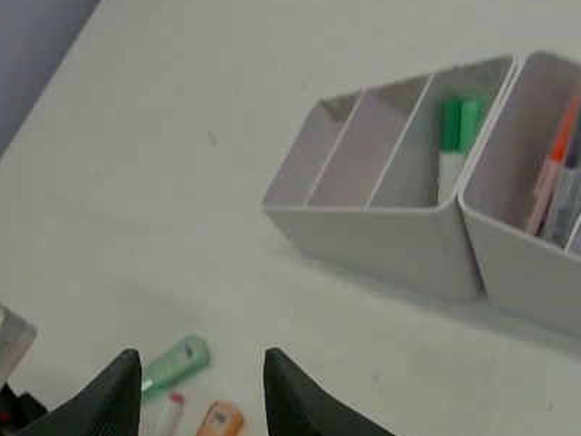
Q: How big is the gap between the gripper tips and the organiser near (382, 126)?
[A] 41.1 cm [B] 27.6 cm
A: [B]
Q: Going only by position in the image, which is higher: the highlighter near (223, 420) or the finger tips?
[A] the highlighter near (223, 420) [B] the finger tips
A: [B]
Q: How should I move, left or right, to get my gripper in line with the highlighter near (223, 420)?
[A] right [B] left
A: [A]
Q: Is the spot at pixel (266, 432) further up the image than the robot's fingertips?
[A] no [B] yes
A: [A]
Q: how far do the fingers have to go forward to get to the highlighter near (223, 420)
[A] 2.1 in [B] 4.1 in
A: [B]
